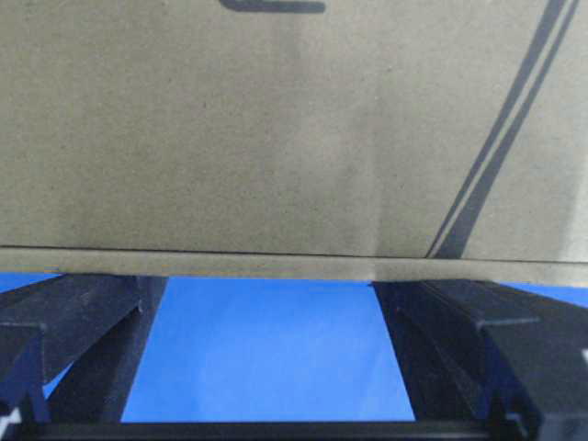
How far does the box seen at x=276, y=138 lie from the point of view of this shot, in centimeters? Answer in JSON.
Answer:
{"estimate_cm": 10.7}
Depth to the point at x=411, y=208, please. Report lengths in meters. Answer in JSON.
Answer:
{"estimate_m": 0.111}
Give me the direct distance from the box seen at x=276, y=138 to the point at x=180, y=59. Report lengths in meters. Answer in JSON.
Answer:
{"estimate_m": 0.022}
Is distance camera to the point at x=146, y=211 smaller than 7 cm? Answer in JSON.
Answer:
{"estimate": false}
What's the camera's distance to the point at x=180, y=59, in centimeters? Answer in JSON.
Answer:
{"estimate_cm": 10.3}
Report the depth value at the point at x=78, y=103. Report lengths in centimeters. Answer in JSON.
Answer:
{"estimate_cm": 10.5}
